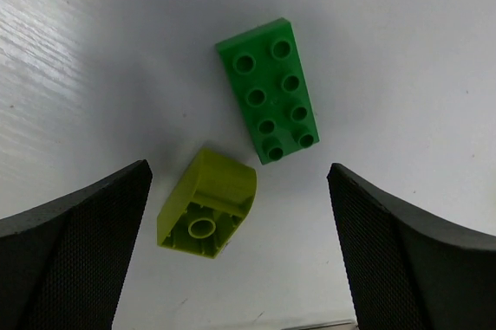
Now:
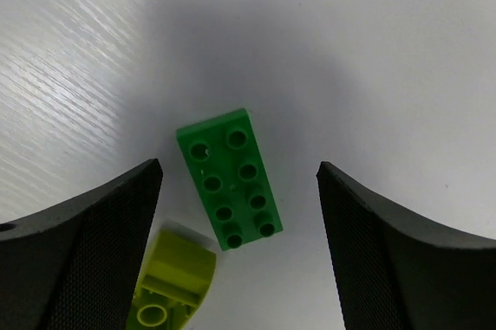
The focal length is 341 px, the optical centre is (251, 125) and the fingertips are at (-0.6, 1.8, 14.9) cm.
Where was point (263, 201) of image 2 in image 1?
[304, 112]
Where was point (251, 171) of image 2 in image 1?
[294, 83]
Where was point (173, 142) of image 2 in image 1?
[214, 56]
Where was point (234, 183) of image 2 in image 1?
[277, 95]
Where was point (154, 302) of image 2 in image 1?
[203, 216]
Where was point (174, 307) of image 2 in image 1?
[221, 219]
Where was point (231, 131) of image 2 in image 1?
[276, 41]
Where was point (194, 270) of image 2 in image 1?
[238, 184]
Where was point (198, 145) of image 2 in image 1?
[243, 57]
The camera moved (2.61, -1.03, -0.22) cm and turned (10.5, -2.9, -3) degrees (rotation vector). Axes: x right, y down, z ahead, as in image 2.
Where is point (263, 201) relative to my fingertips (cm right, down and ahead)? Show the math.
Match in image 1: (304, 112)
Lens distortion: small
Without the rotation = (304, 112) rotated by (-10.5, 2.9, 3) degrees = (322, 178)
Shift in x = 322 - 263 = 59 px
Pixels from centre = 322 - 251 = 71 px
Depth = (focal length × move right - pixels from centre × move ahead) / shift = (341 × 2.61 - 71 × (-0.22)) / 59 = (890.01 - (-15.62)) / 59 = 905.63 / 59 = 15.3 cm
Right of the camera = (x - centre x) × depth / focal length = (263 - 251) × 15.3 / 341 = 0.5 cm
Down from the camera = (y - centre y) × depth / focal length = (201 - 125) × 15.3 / 341 = 3.4 cm
Offset = (right, down, depth) - fingertips = (0.5, 3.4, 15.3) - (-0.6, 1.8, 14.9) = (1.1, 1.6, 0.4) cm
Between the fingers? maybe
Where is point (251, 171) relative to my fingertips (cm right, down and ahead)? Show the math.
Match in image 1: (294, 83)
Lens distortion: small
Without the rotation = (294, 83) rotated by (-10.5, 2.9, 3) degrees = (312, 148)
Shift in x = 312 - 251 = 61 px
Pixels from centre = 312 - 251 = 61 px
Depth = (focal length × move right - pixels from centre × move ahead) / shift = (341 × 2.61 - 61 × (-0.22)) / 61 = (890.01 - (-13.42)) / 61 = 903.43 / 61 = 14.8 cm
Right of the camera = (x - centre x) × depth / focal length = (251 - 251) × 14.8 / 341 = 0.0 cm
Down from the camera = (y - centre y) × depth / focal length = (171 - 125) × 14.8 / 341 = 2.0 cm
Offset = (right, down, depth) - fingertips = (0.0, 2.0, 14.8) - (-0.6, 1.8, 14.9) = (0.6, 0.2, -0.1) cm
Between the fingers? yes
